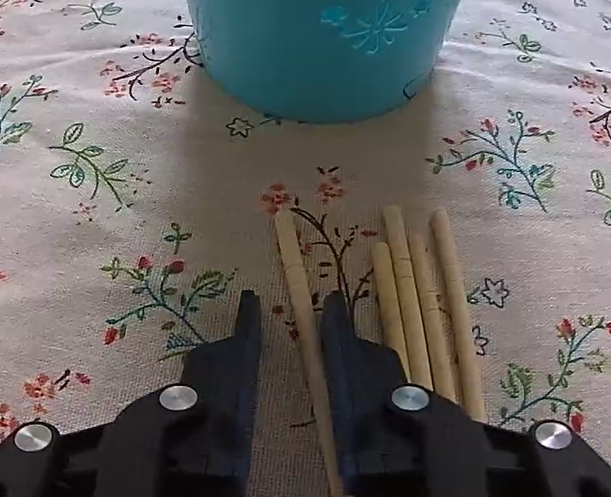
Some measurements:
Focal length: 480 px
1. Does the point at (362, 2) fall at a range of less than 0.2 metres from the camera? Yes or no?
Yes.
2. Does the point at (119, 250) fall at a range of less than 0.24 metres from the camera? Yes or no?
Yes.
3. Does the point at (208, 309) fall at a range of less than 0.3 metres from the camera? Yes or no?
Yes.
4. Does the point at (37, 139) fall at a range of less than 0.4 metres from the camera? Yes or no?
Yes.
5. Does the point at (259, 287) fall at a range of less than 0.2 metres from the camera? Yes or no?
Yes.
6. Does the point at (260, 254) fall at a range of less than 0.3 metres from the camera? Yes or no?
Yes.
